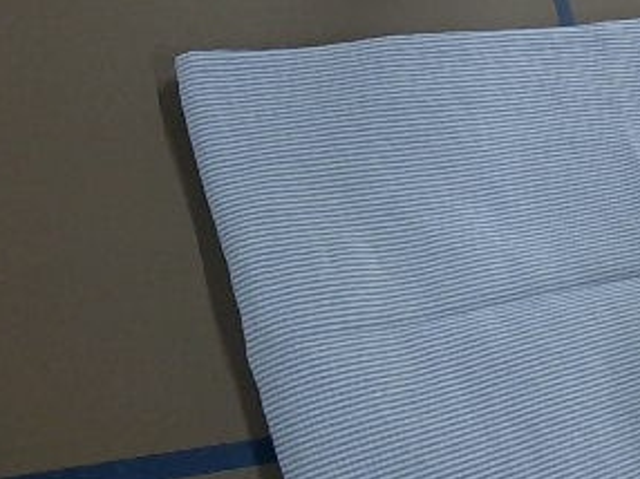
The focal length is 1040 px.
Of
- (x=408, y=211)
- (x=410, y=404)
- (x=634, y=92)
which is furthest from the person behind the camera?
(x=634, y=92)

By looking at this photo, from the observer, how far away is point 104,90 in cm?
44.4

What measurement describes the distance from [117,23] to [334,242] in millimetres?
132

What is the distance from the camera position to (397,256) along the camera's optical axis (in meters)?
0.451

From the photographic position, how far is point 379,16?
0.505m

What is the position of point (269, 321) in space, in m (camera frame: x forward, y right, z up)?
(0.422, -0.019, -0.032)

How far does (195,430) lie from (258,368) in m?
0.033

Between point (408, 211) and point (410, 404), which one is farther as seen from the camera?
point (408, 211)

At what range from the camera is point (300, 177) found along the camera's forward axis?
452mm

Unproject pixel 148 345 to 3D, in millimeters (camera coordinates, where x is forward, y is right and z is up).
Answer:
(409, -64, -40)

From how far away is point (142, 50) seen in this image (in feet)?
1.498

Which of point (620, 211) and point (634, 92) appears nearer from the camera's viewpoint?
point (620, 211)

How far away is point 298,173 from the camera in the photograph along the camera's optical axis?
17.81 inches

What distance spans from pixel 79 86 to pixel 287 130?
0.283 ft

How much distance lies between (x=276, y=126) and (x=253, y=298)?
0.081 m

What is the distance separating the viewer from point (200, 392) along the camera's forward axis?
0.409 meters

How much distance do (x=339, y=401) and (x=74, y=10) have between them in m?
0.198

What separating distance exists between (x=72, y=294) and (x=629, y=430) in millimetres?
244

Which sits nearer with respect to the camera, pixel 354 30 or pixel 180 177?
pixel 180 177

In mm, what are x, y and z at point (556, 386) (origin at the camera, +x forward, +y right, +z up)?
(451, 103, -65)

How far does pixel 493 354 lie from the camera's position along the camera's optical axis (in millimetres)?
447

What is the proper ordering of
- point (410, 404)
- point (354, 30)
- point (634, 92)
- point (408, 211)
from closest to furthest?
point (410, 404)
point (408, 211)
point (354, 30)
point (634, 92)

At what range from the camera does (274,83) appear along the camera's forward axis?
46.9cm
